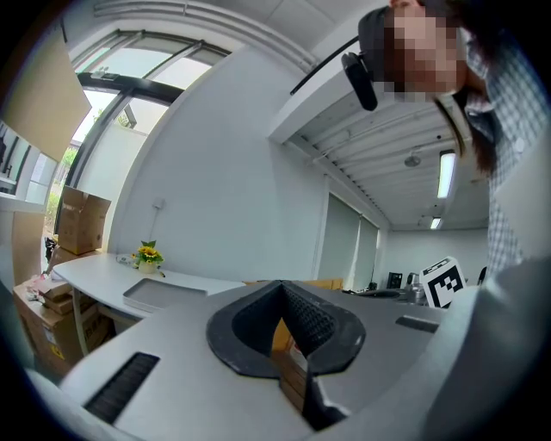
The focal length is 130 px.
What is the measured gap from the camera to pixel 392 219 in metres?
3.583

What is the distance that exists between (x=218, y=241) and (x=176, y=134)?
111.2 centimetres

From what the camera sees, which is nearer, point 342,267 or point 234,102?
point 234,102

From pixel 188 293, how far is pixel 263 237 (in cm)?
89.7

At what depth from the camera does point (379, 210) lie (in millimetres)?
3241

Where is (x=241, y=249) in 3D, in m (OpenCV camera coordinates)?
(-0.356, 0.299, 1.231)

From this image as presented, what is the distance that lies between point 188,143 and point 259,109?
1.035m

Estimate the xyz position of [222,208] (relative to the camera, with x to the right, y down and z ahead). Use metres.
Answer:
(-0.516, -0.094, 1.158)

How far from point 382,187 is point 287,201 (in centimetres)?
221.8

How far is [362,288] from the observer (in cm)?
319.8

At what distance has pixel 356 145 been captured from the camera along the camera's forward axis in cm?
153.4

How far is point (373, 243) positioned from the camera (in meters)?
3.675

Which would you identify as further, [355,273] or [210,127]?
[355,273]

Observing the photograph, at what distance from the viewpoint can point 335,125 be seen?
1.367 m

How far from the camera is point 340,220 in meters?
2.530

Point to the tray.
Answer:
[159, 294]

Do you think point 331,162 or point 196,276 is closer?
point 196,276

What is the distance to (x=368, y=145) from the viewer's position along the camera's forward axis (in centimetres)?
144.7
